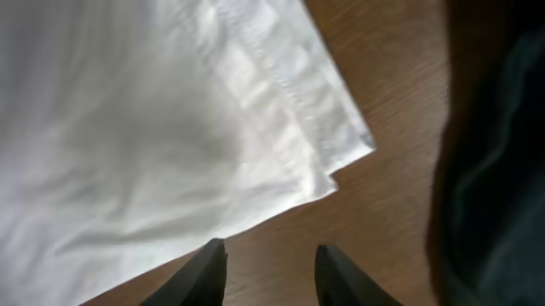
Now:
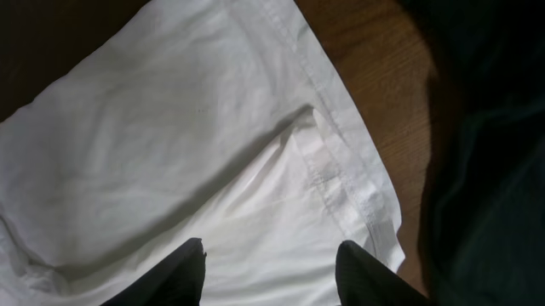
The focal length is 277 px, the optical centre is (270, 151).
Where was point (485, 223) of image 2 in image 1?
[536, 212]
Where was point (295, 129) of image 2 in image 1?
moved
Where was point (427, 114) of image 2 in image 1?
[444, 48]
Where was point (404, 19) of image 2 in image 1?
out of view
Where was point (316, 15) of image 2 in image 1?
out of view
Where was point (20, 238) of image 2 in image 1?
out of view
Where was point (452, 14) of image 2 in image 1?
out of view
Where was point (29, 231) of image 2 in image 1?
out of view
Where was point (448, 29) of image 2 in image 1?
out of view
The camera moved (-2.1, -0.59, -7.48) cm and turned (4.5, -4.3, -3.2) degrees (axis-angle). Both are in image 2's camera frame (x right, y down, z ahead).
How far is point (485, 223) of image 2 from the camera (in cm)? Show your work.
Same point in image 1: (536, 212)
Lens distortion: small
With the camera's turn undone = (536, 212) rotated by (-4.5, 4.3, 3.2) degrees = (582, 258)
Disparity in x = 582 - 485 = 97 px
Pixels from centre = 582 - 270 = 312 px
Depth = (focal length * move right - pixels from centre * move ahead) / disparity = (277 * (-2.1) - 312 * (-7.48)) / 97 = (-581.7 - (-2333.76)) / 97 = 1752.06 / 97 = 18.1 cm
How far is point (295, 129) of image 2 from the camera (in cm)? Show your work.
Same point in image 1: it moved, so can't triangulate
Depth ≈ 21.9 cm
